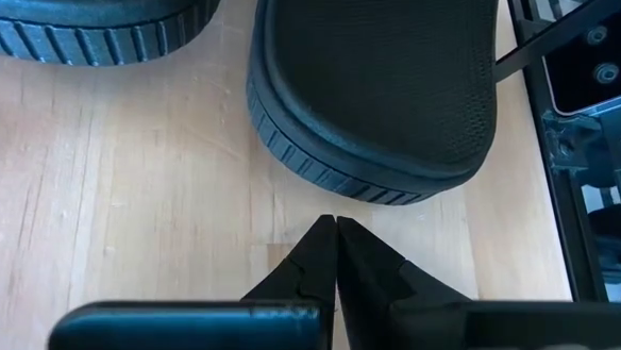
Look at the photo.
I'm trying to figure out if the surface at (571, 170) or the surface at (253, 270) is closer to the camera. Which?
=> surface at (253, 270)
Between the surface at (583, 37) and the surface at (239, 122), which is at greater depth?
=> surface at (583, 37)
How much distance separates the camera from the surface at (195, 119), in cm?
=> 11.3
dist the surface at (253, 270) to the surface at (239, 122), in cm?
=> 4.9
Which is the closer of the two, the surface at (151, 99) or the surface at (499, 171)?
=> surface at (151, 99)
